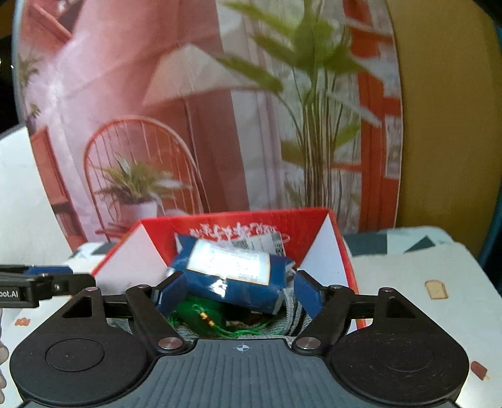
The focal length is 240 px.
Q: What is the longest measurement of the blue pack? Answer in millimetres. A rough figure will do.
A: 133 mm
